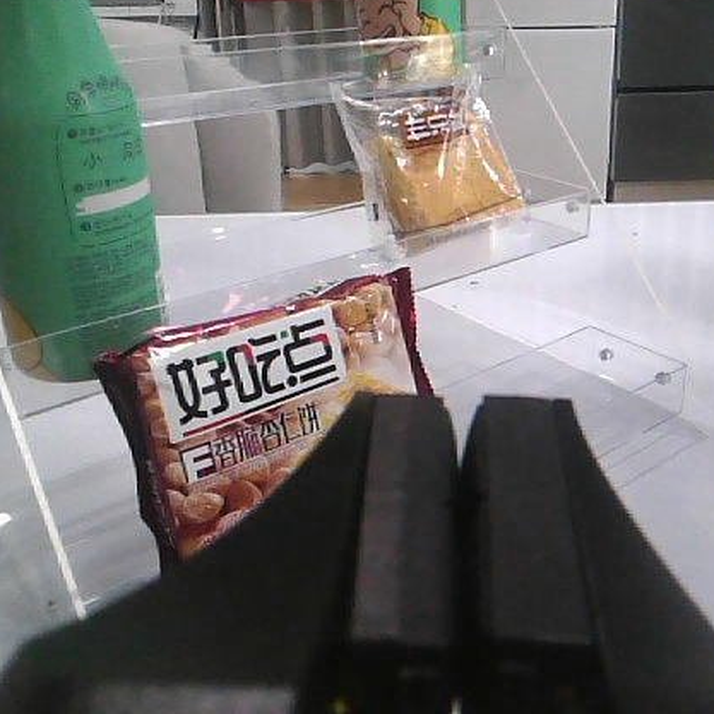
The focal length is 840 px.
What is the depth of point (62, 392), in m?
0.34
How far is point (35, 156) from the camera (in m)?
0.32
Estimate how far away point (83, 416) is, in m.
0.53
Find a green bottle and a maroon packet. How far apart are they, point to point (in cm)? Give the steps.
Green bottle: pixel (48, 113), depth ≈ 31.8 cm
Maroon packet: pixel (225, 404), depth ≈ 33.5 cm
Difference in the image plane ≈ 12.8 cm
Depth difference = 33.5 − 31.8 = 1.7 cm
Total distance = √(difference in the image plane² + depth difference²) = √(12.8² + 1.7²) = 12.9 cm
